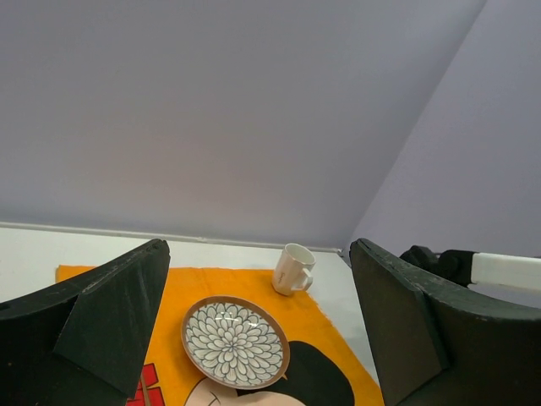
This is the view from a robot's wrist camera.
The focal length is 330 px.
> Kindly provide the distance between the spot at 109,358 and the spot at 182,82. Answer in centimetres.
My estimate is 67.4 centimetres.
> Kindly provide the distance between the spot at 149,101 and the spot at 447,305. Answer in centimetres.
My estimate is 71.2 centimetres.
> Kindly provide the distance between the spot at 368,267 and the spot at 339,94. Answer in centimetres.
My estimate is 80.5 centimetres.
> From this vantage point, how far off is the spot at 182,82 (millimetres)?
682 millimetres from the camera.
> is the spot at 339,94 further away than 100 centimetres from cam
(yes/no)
No
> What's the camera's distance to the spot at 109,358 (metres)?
Close to 0.097 metres.
